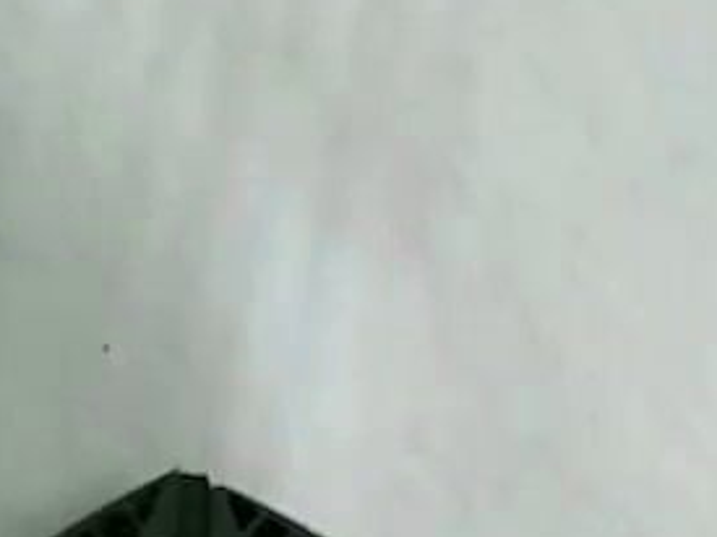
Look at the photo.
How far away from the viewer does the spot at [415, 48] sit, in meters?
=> 0.132 m
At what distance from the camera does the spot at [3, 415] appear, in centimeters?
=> 13.4 cm
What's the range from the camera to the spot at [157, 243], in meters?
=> 0.133 m
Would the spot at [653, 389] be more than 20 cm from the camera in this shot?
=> no
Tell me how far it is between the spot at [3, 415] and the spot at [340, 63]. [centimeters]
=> 5.6 cm
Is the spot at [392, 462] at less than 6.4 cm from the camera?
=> no
